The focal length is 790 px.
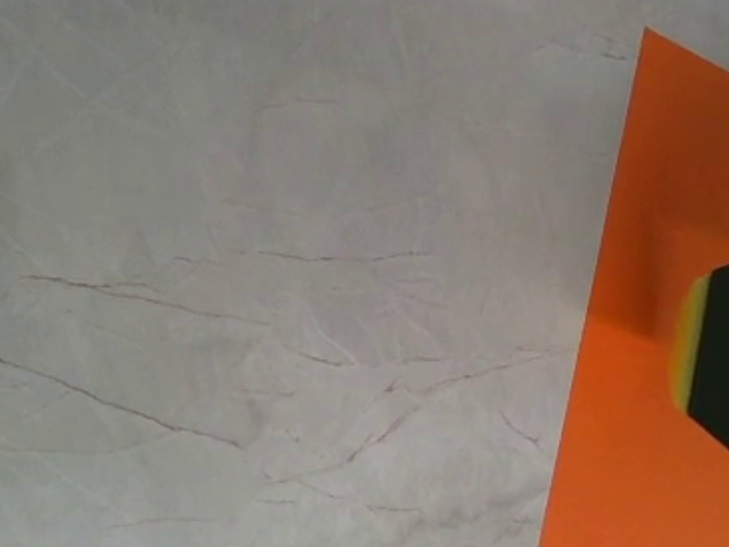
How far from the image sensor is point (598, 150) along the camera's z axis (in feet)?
0.70

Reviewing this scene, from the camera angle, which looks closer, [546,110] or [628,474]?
[546,110]

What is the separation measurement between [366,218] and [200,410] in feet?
0.18

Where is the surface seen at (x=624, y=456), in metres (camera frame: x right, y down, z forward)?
(0.078, 0.055, 0.228)

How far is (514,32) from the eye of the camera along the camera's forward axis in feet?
0.65

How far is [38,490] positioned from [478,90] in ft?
0.43

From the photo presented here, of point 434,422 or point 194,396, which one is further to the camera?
point 434,422

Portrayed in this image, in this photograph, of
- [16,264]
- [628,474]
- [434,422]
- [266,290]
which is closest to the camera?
[16,264]

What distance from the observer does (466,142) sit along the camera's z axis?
193 mm

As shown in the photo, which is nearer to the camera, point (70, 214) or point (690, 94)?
point (70, 214)

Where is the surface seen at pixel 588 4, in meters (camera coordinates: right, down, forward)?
(0.060, -0.072, 0.208)

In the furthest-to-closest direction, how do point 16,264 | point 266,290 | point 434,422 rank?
1. point 434,422
2. point 266,290
3. point 16,264

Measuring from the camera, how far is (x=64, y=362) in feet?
0.51

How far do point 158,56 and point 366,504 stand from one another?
11.0 cm

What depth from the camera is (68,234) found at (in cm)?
15.3

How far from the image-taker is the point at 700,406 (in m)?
0.19

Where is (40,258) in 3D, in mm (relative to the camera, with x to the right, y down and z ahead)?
(-60, -3, 151)

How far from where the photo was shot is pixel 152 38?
6.20 inches

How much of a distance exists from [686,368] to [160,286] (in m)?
0.13

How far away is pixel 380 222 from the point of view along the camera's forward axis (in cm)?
18.4

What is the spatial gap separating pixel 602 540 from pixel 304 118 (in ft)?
0.49

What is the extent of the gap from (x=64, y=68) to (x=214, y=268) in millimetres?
47

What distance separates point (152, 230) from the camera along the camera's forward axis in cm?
16.0
